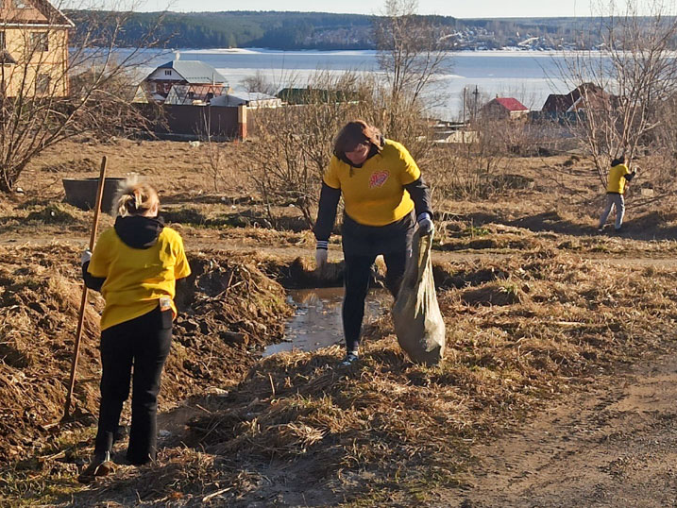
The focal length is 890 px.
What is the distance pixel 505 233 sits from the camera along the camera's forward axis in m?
15.6

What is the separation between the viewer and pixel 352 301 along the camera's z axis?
6120 millimetres

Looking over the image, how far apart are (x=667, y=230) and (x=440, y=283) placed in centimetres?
848

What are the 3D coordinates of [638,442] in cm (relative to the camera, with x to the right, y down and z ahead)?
(175, 110, 516)

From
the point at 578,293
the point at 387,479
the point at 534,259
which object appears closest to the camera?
the point at 387,479

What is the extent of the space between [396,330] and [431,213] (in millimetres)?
831

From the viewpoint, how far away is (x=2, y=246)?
11.0 meters

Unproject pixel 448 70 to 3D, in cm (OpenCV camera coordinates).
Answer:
(593, -986, 4763)

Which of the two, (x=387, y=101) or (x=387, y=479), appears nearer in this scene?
(x=387, y=479)

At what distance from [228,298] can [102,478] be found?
15.1 ft

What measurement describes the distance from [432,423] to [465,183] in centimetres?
2067

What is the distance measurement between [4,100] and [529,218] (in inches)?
449

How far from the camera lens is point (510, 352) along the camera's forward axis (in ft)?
21.8

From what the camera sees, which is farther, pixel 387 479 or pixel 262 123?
pixel 262 123

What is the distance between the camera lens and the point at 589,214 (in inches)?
849

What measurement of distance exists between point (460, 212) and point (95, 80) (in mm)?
8354

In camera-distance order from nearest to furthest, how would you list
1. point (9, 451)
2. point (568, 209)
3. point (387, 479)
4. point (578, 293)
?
point (387, 479) → point (9, 451) → point (578, 293) → point (568, 209)

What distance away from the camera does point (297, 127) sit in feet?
52.4

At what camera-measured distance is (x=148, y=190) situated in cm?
484

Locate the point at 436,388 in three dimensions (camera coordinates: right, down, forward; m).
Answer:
(0.64, 0.88, 5.82)

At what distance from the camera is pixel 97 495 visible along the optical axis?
4.61m

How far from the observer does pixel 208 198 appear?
21054 millimetres

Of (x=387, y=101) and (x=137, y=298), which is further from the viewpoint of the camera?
(x=387, y=101)
